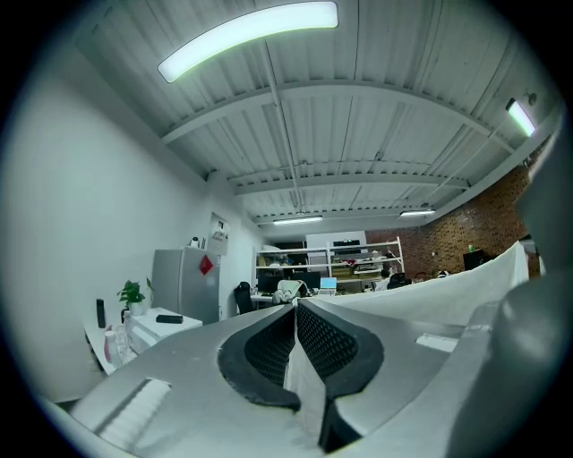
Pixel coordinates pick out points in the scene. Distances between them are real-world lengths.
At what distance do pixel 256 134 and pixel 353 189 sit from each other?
2.023 m

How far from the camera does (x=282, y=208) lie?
334.9 cm

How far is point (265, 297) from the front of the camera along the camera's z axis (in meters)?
2.625

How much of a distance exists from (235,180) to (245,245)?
1.527m

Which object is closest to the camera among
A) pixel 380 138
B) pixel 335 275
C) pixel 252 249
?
pixel 380 138

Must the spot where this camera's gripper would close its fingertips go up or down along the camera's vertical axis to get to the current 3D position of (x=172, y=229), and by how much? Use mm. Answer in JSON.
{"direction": "up", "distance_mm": 82}

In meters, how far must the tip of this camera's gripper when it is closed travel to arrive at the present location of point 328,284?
2.672

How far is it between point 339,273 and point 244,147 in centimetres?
306.9

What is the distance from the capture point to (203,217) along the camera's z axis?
1.624 m

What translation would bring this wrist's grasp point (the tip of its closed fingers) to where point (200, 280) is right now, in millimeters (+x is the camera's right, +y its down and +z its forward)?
(-814, 390, 949)

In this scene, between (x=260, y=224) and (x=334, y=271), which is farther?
(x=260, y=224)

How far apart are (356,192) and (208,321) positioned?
318.3 centimetres

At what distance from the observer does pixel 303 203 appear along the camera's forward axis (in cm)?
310.2

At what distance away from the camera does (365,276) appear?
9.136 feet

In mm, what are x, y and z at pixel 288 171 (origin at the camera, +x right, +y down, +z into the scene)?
(-12, -974, 2043)

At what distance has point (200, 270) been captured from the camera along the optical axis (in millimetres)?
1067

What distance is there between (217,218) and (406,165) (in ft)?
10.357

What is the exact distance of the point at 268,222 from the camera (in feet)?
11.924

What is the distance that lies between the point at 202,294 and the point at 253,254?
2.342 m

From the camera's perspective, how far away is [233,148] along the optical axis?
154.4cm

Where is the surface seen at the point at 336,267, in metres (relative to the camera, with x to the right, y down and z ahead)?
(1.107, 0.855, 3.041)

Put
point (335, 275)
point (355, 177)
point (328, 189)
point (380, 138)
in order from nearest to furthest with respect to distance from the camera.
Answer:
point (380, 138) < point (355, 177) < point (328, 189) < point (335, 275)

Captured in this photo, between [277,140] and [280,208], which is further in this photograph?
[280,208]

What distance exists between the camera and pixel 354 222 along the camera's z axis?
364.8 cm

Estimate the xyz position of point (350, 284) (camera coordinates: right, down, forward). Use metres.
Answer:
(1.547, 1.324, 3.122)

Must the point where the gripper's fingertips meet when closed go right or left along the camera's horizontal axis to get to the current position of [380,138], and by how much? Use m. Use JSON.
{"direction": "right", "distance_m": 1.164}

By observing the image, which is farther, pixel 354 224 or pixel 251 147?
pixel 354 224
